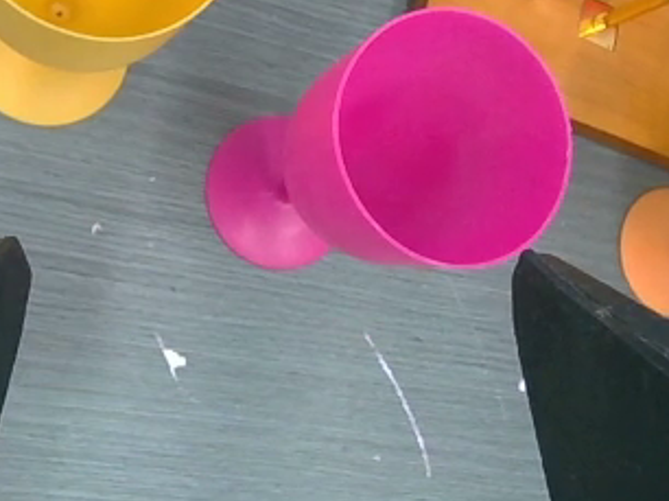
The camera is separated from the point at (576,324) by 5 in.
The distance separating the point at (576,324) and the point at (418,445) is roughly 13 in.
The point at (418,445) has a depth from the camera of 17 in.
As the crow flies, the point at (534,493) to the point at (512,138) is 9 in.
